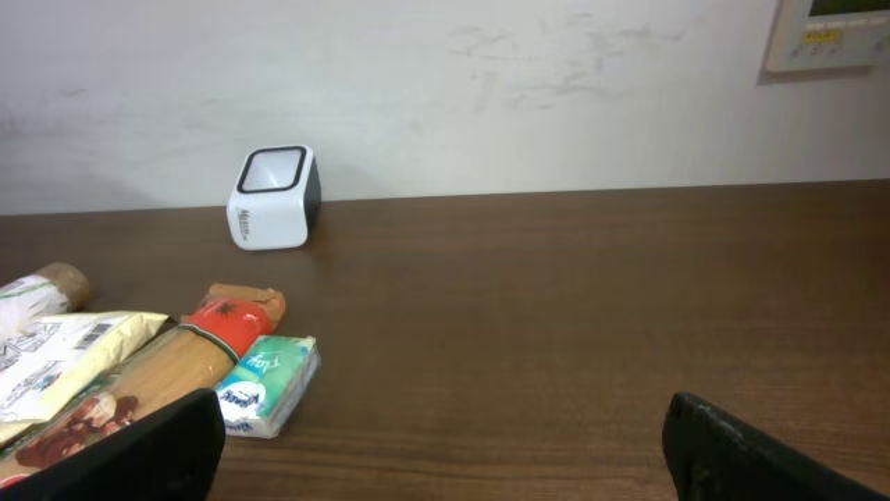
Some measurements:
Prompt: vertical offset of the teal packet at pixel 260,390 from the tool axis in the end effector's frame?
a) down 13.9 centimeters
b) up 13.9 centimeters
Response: a) down 13.9 centimeters

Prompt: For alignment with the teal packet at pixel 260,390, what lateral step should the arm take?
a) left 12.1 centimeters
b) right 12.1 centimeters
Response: a) left 12.1 centimeters

